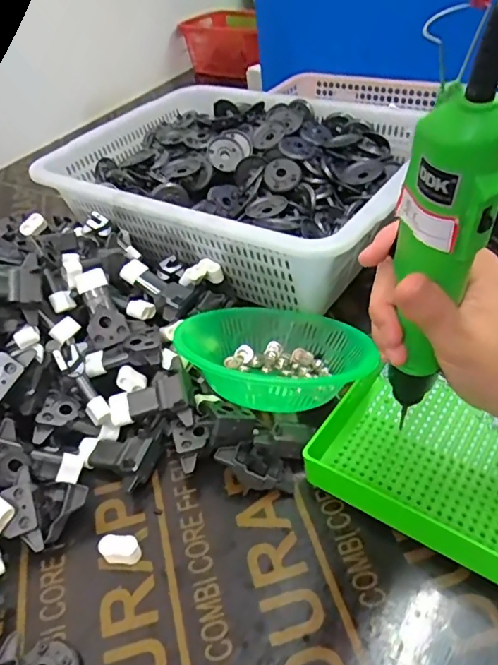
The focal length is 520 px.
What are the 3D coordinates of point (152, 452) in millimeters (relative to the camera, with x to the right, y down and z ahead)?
(-74, 92, 402)

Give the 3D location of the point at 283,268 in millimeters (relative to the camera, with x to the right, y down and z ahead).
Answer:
(31, -56, 461)

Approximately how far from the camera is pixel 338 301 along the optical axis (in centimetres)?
52.5

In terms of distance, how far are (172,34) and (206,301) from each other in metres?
0.873

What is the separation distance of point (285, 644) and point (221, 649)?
38 mm

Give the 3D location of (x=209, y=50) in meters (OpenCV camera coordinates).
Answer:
(-0.086, -0.611, 1.136)

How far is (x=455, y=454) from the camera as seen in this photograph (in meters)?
0.380

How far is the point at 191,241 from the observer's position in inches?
20.06

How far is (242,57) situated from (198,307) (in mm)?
848

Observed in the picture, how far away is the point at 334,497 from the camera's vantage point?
370 millimetres

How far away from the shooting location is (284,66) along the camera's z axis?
864 millimetres

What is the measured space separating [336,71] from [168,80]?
46.5 centimetres

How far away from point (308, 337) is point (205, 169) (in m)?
0.231

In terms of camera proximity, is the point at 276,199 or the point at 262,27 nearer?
the point at 276,199

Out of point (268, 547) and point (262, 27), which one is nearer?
point (268, 547)

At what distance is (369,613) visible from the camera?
1.041ft

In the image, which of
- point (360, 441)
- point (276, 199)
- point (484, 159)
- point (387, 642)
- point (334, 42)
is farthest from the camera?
point (334, 42)

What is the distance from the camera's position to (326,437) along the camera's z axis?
0.365m

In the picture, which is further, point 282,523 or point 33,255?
point 33,255

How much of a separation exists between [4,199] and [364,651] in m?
0.753

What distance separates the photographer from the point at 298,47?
0.811m

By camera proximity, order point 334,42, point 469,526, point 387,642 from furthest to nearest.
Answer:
1. point 334,42
2. point 469,526
3. point 387,642

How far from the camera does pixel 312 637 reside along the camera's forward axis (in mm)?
311
